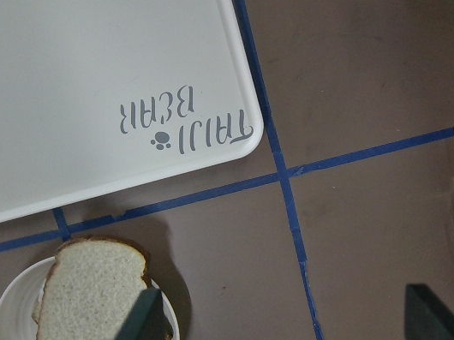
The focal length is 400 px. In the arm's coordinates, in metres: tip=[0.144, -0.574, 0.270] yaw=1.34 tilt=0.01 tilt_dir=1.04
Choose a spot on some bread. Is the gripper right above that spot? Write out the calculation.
Bread: pixel (97, 277)
Where the gripper would land: (261, 181)
Gap right in the image ≈ -0.166 m
Gap up in the image ≈ -0.086 m
Image right, in the arm's axes = (cos(yaw), sin(yaw)) = (cos(1.34), sin(1.34)) = (0.229, 0.973)
Image up, in the arm's axes = (-sin(yaw), cos(yaw)) = (-0.973, 0.229)
Move = gap right * image right + gap up * image up = -0.166 * (0.229, 0.973) + (-0.086) * (-0.973, 0.229) = (0.046, -0.181) m
New position = tip + move = (0.144, -0.574) + (0.046, -0.181) = (0.190, -0.755) m
Distance to move = sqrt(0.046^2 + (-0.181)^2) = 0.187 m
Lined up (within 0.02 m)? 0.187 >= 0.02, so no
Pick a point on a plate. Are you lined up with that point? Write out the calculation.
Plate: pixel (14, 327)
Where the gripper would land: (261, 181)
Gap right in the image ≈ -0.275 m
Gap up in the image ≈ -0.157 m
Image right, in the arm's axes = (cos(yaw), sin(yaw)) = (cos(1.34), sin(1.34)) = (0.229, 0.973)
Image up, in the arm's axes = (-sin(yaw), cos(yaw)) = (-0.973, 0.229)
Move = gap right * image right + gap up * image up = -0.275 * (0.229, 0.973) + (-0.157) * (-0.973, 0.229) = (0.090, -0.304) m
New position = tip + move = (0.144, -0.574) + (0.090, -0.304) = (0.234, -0.878) m
Distance to move = sqrt(0.090^2 + (-0.304)^2) = 0.317 m
Lined up (within 0.02 m)? 0.317 >= 0.02, so no
